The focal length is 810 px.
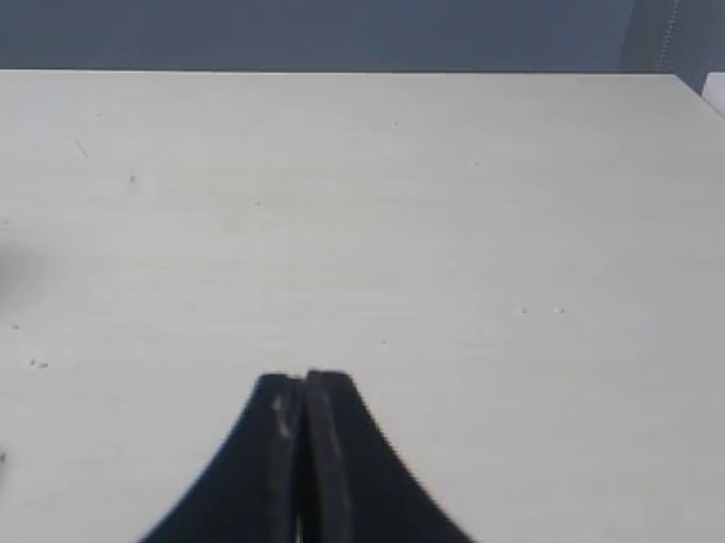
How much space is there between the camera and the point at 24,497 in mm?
321

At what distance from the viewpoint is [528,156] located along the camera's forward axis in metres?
0.575

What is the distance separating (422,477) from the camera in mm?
345

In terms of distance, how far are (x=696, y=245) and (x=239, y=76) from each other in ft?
1.206

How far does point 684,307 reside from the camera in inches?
17.71

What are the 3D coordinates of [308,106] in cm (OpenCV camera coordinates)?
(-4.1, -12.7, 62.0)

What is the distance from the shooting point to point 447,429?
367mm

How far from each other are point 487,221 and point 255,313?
165 mm

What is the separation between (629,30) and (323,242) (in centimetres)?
56.4

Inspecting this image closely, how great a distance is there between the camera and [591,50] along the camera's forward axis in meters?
0.888

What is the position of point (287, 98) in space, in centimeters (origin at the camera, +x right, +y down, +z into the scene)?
(-5.9, -13.6, 63.1)

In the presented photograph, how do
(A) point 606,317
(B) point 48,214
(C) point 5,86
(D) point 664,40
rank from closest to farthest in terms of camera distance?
(A) point 606,317, (B) point 48,214, (C) point 5,86, (D) point 664,40

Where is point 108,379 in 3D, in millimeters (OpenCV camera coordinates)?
(-117, 50, 375)

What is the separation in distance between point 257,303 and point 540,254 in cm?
16.9

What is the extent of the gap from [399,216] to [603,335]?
5.56 inches

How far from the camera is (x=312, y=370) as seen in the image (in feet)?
1.279

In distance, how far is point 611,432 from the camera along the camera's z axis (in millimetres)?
374

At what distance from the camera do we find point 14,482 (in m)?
0.327

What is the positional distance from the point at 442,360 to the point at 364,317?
0.047m

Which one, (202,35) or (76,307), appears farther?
(202,35)

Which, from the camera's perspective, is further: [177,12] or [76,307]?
[177,12]

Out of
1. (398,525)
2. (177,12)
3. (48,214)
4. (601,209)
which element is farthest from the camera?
(177,12)

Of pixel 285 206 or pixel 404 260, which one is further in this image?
pixel 285 206
